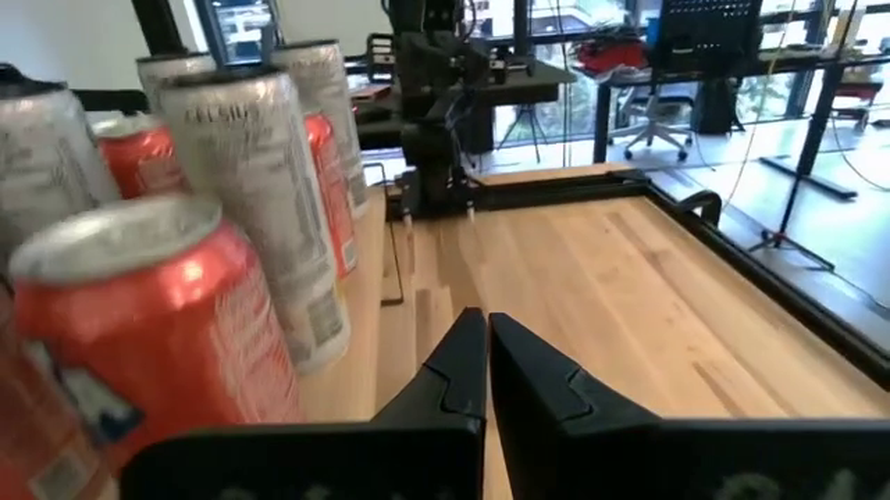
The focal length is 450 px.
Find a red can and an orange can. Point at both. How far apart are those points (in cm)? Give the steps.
Red can: pixel (320, 132), depth ≈ 28.5 cm
Orange can: pixel (50, 465), depth ≈ 17.5 cm
Offset in the image plane ≈ 17.6 cm
Depth offset = 28.5 - 17.5 = 11.0 cm
Distance = sqrt(offset in the image plane^2 + depth offset^2) = sqrt(17.6^2 + 11.0^2) = 20.8 cm
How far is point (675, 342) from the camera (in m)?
0.466
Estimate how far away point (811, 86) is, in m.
3.687
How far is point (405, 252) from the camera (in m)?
0.679
